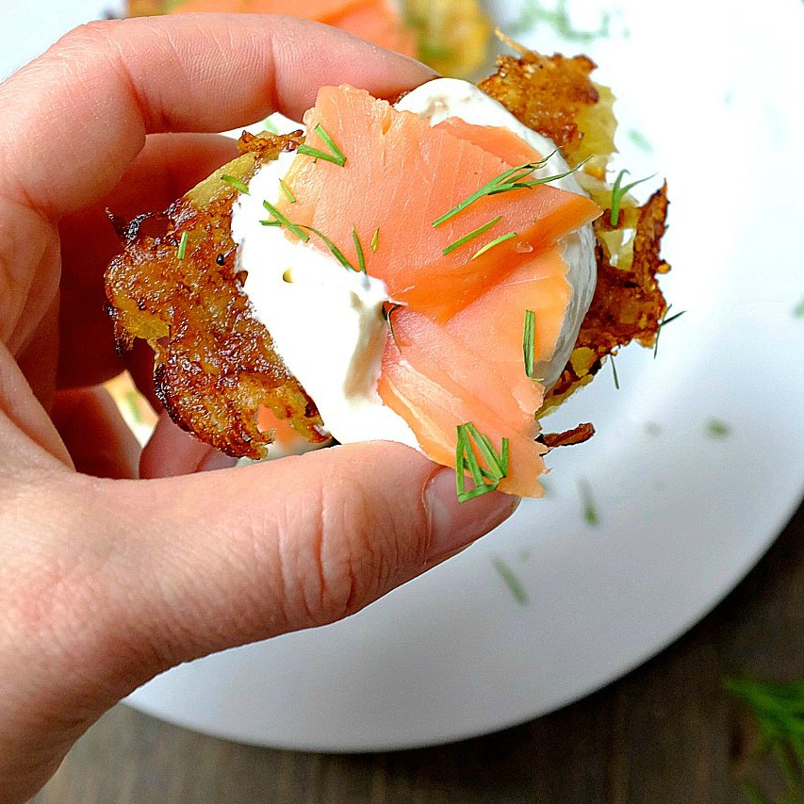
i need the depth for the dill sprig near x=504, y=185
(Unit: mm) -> 201
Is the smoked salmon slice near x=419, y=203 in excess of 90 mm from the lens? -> Yes.
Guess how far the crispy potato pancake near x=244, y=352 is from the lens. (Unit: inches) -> 8.6
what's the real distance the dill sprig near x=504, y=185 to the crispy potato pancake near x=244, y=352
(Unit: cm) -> 4.5
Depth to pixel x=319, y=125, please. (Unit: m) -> 0.205
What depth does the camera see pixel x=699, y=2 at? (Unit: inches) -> 12.0
